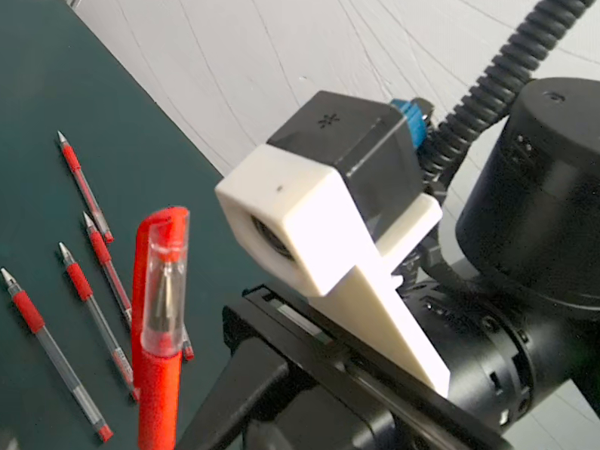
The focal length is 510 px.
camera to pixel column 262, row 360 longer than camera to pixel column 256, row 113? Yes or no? no
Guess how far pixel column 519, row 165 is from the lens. 19.4 centimetres
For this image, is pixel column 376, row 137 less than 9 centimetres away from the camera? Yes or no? no
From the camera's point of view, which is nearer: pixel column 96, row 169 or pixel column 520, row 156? pixel column 520, row 156
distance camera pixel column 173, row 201 56.3 centimetres
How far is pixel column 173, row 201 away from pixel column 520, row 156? 42.5 centimetres
